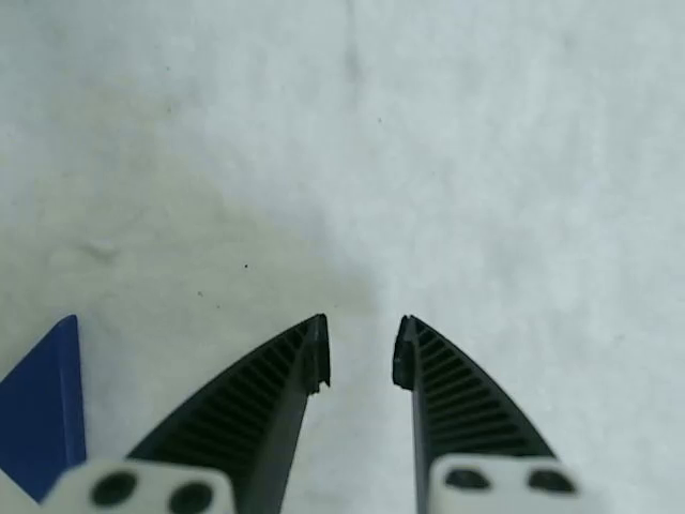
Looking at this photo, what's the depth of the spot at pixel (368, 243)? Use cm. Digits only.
13.3
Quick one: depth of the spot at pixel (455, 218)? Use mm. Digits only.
131
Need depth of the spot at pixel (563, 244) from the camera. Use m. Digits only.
0.131
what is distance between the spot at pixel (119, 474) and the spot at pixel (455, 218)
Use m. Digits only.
0.096
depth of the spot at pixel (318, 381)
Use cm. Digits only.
12.2
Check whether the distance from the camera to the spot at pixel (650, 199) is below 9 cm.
No.
